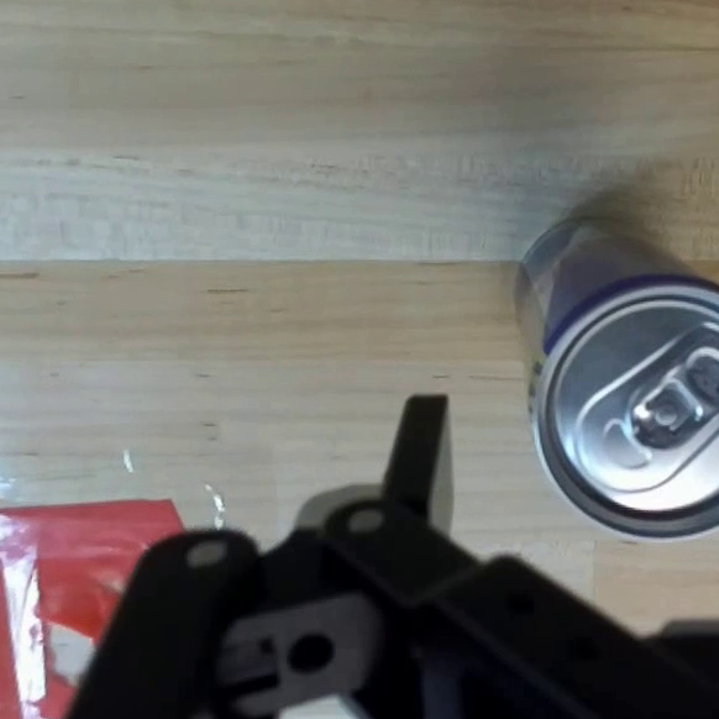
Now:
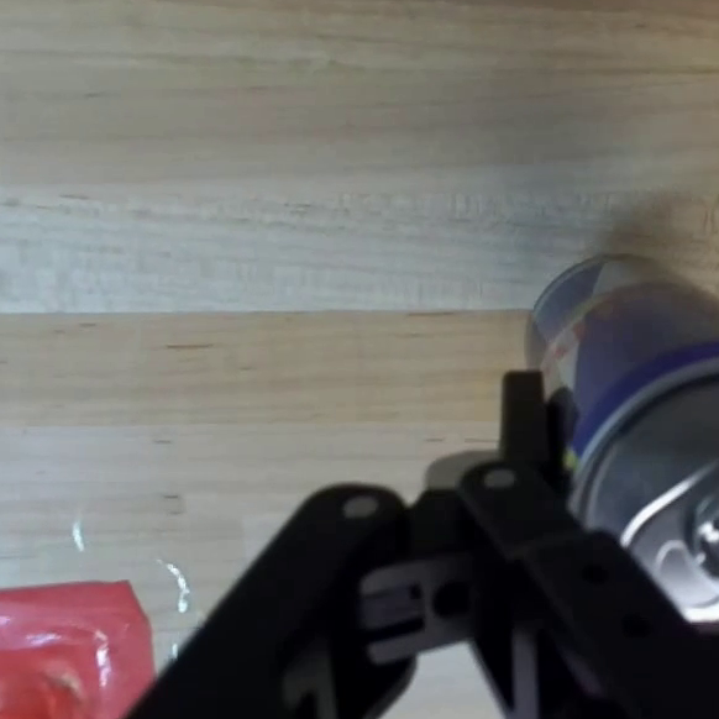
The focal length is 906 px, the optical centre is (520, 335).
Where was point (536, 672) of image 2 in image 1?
on the gripper
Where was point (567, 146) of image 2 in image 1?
[561, 115]
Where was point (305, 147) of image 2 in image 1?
[329, 115]
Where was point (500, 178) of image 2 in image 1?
[501, 143]
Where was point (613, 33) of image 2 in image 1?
[602, 15]
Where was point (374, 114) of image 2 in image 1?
[390, 85]
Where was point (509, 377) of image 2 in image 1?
moved
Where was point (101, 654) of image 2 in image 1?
hidden
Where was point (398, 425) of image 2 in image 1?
[409, 363]
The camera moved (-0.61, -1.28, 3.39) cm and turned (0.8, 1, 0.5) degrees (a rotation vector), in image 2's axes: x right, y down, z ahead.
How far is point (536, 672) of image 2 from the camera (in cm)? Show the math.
Same point in image 1: it moves with the camera, so can't triangulate
Depth: about 10.4 cm
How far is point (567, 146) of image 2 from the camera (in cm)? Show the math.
Same point in image 1: (561, 115)
Lens distortion: small
Without the rotation = (561, 115) rotated by (-0.8, -1, -0.5) degrees = (543, 128)
Parallax in x = 543 - 567 = -24 px
Pixels from centre = 543 - 520 = 23 px
Depth = (focal length * move right - pixels from centre * move ahead) / parallax = (906 * (-0.61) - 23 * 3.39) / (-24) = (-552.66 - 77.97) / (-24) = -630.63 / (-24) = 26.3 cm
